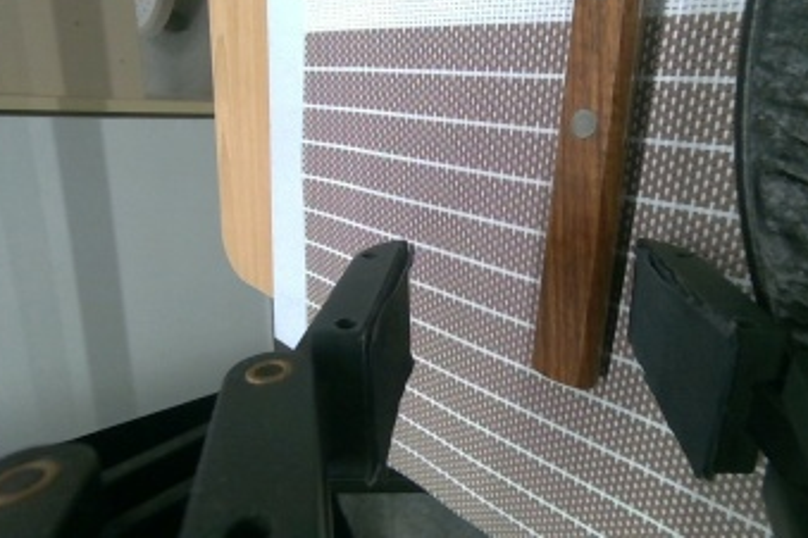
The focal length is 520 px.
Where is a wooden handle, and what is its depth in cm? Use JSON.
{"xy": [585, 194], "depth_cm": 11.0}
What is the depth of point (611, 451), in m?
0.129
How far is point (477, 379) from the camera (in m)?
0.156
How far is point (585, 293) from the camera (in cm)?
11.6
